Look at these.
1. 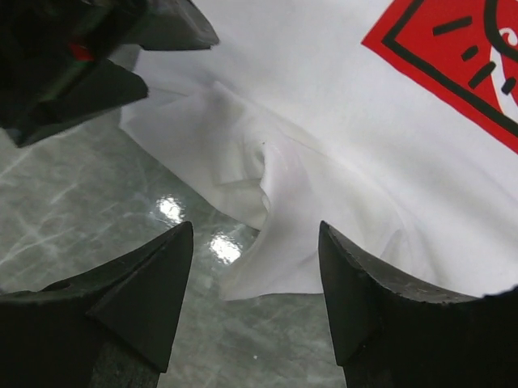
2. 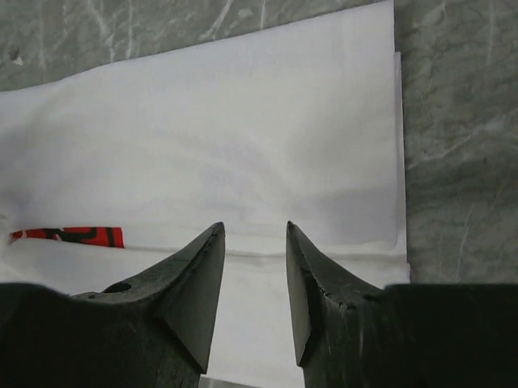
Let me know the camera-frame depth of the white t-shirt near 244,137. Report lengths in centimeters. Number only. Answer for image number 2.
21.3
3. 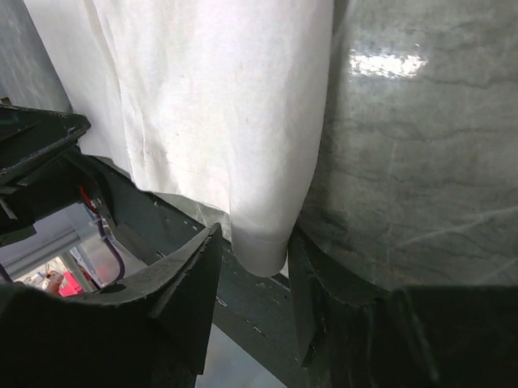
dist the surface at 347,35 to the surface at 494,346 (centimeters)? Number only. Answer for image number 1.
22.5
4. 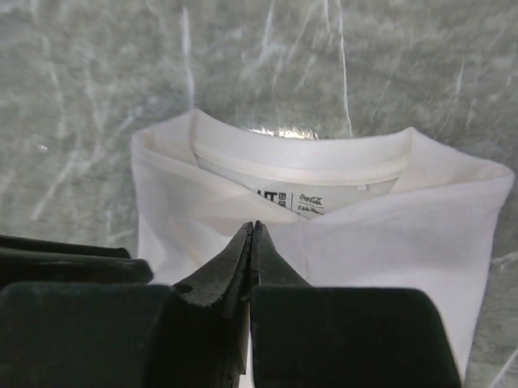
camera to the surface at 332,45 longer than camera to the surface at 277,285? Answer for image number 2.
no
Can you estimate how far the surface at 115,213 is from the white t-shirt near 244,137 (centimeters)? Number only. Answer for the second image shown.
13.4
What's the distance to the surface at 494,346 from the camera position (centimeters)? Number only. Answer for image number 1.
3.9
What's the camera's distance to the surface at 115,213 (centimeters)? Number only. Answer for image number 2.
26.4
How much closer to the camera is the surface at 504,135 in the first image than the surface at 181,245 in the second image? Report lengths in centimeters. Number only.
4.4
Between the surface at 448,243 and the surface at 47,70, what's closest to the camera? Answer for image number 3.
surface at 448,243
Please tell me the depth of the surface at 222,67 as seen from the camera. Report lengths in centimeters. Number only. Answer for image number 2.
20.6
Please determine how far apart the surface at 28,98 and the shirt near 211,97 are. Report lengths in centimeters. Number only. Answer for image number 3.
41.2
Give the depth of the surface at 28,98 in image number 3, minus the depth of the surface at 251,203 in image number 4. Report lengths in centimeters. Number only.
19.3
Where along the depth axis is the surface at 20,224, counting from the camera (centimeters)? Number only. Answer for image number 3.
33.8
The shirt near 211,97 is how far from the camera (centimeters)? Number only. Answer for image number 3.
13.6
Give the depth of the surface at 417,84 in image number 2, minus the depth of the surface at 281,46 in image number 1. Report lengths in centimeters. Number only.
-5.3
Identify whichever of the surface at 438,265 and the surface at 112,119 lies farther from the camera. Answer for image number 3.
surface at 112,119
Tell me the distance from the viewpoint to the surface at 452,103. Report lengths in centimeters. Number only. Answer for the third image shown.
7.9
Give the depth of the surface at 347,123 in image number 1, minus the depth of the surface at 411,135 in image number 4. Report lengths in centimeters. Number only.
2.9
